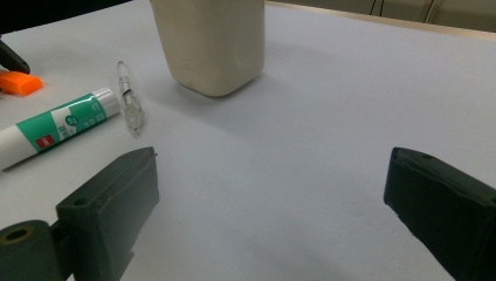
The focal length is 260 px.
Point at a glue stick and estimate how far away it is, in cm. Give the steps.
Location: (42, 131)
Endpoints: (48, 111), (61, 140)
Apparent size = √((61 − 48)² + (140 − 111)²) = 32 px
Actual size ≈ 2.4 cm
Distance = focal length × actual size / apparent size = 260 × 2.4 / 32 = 19.5 cm
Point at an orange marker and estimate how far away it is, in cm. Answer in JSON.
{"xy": [19, 83], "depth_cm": 26.3}
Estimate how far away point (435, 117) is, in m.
0.207
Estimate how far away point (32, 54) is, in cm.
35.3
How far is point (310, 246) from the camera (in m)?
0.134
